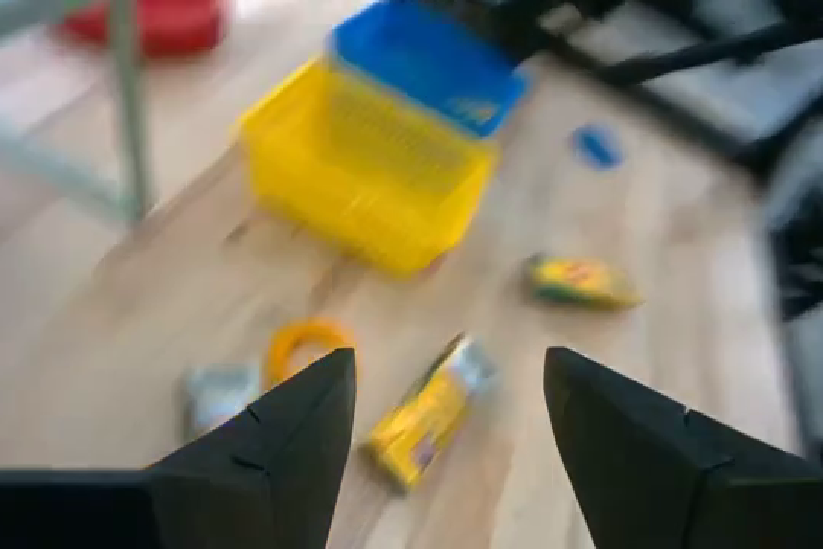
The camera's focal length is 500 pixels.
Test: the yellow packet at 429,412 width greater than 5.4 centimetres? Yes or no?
no
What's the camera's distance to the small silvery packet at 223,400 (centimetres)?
The camera is 23.1 centimetres from the small silvery packet at 223,400.
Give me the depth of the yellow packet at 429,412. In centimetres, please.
26.5 centimetres.
